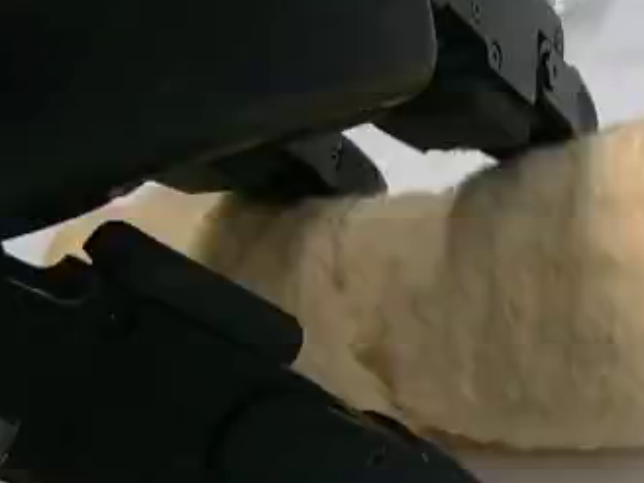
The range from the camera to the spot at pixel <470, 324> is 14.0 centimeters.
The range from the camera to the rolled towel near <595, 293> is 12.9 centimeters.
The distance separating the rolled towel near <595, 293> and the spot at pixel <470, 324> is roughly 2.4 centimeters.
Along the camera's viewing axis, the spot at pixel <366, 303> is 14.6 centimeters out.
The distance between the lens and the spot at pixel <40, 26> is 6.2 centimeters.
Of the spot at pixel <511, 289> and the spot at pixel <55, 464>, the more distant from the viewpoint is the spot at pixel <511, 289>.
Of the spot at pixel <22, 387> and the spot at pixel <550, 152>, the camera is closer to the spot at pixel <22, 387>.
